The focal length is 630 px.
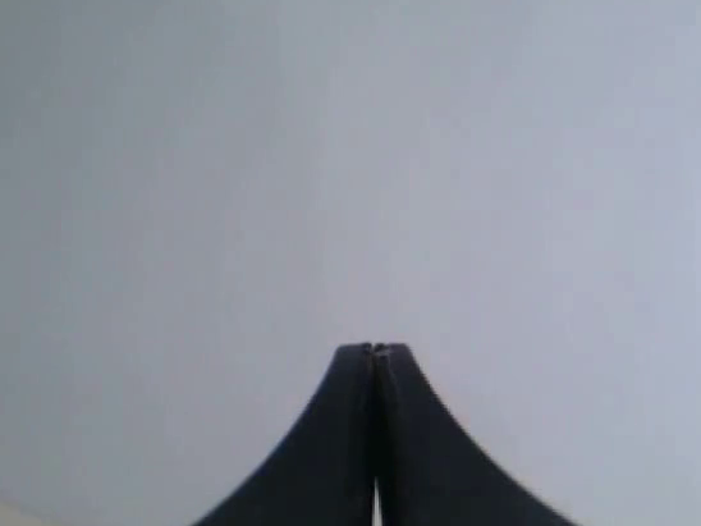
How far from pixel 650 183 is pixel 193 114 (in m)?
0.366

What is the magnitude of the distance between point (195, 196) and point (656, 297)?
15.36 inches

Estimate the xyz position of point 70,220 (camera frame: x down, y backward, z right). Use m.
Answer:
(-0.036, -0.536, -0.234)

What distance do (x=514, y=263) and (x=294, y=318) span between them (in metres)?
0.193

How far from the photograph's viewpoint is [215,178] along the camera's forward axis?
20.39 inches

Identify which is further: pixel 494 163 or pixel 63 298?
pixel 63 298

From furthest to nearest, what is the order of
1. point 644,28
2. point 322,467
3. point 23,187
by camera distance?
point 23,187 > point 644,28 > point 322,467

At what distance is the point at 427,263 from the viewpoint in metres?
0.526

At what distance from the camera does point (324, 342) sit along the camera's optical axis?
1.827 ft

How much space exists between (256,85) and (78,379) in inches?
12.29

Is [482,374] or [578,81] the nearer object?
[578,81]

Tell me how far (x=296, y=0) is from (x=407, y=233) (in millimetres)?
202

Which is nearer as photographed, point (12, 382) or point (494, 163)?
point (494, 163)

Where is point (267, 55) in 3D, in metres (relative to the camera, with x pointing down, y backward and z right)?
(-0.161, -0.483, -0.064)

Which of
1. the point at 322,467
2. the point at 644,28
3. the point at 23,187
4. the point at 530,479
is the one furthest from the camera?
the point at 530,479

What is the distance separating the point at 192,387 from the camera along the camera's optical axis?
58.0 centimetres

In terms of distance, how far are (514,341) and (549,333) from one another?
0.029 meters

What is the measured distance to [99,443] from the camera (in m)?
0.605

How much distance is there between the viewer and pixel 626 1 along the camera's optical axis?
17.73 inches

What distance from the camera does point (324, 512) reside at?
0.223 feet

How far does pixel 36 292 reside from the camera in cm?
56.0

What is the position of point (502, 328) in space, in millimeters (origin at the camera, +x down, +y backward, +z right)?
(55, -537, 129)

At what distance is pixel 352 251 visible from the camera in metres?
0.529
